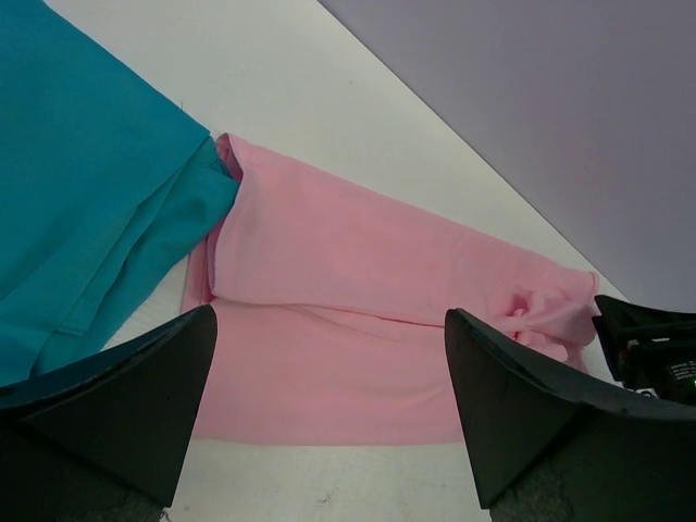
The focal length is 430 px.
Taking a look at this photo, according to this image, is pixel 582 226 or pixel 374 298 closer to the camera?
pixel 374 298

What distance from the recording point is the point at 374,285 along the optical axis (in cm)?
38.5

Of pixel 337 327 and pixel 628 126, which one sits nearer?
pixel 337 327

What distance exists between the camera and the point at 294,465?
0.308 metres

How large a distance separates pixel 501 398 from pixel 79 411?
8.4 centimetres

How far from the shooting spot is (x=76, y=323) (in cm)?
23.1

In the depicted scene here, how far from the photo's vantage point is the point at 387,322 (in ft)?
1.271

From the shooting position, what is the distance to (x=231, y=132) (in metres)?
0.321

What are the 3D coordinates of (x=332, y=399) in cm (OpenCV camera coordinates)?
(-1.1, 10.5, 33.7)

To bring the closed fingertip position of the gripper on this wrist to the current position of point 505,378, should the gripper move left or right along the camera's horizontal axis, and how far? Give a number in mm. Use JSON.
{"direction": "right", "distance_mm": 40}

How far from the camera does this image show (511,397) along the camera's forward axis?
0.294 feet

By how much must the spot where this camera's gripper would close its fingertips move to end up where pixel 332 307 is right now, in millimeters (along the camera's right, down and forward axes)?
(-6, 17, 202)

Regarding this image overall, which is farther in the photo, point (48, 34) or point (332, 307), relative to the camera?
point (332, 307)

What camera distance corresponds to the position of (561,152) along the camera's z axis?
1.609 ft

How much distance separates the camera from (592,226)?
608mm

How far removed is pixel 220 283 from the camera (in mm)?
275

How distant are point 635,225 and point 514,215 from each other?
0.169m

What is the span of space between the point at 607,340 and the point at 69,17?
611 millimetres

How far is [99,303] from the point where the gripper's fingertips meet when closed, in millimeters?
160

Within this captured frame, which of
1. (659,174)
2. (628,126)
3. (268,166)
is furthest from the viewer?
(659,174)

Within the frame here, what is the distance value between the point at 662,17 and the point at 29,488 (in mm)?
455

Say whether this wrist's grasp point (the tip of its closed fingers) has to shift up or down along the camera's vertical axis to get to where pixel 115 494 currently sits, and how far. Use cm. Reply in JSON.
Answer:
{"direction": "down", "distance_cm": 2.9}

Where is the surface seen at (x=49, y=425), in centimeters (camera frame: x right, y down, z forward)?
(-4.6, 2.5, 6.6)

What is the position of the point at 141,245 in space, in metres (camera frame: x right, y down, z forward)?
(-0.123, -0.013, 0.257)

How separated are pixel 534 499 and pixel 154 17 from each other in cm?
35.1

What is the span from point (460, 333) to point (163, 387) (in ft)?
0.277

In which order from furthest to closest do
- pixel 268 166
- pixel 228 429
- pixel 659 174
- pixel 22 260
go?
pixel 659 174 > pixel 268 166 > pixel 228 429 > pixel 22 260
